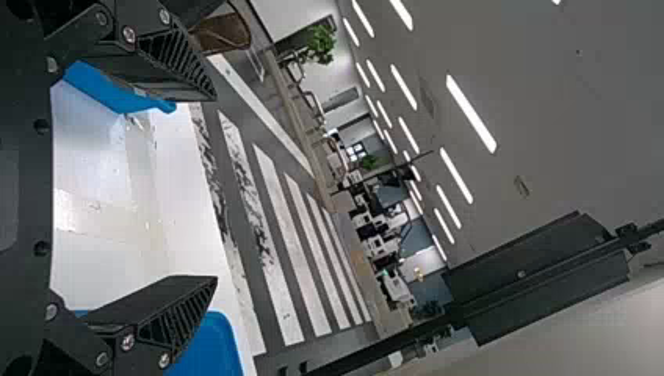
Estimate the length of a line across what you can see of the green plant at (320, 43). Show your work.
Real size ≈ 65.1 cm
Opposite edges: (317, 61), (323, 26)
Apparent size = √((323 - 317)² + (61 - 26)²) = 36 px
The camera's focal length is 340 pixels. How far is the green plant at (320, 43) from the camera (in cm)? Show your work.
Depth = focal length × real size / apparent size = 340 × 65.1 / 36 = 614.8 cm
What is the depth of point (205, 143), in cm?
273.5
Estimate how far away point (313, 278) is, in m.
3.919
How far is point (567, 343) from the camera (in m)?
1.910
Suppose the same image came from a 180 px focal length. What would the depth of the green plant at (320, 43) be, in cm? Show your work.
Depth = focal length × real size / apparent size = 180 × 65.1 / 36 = 325.5 cm
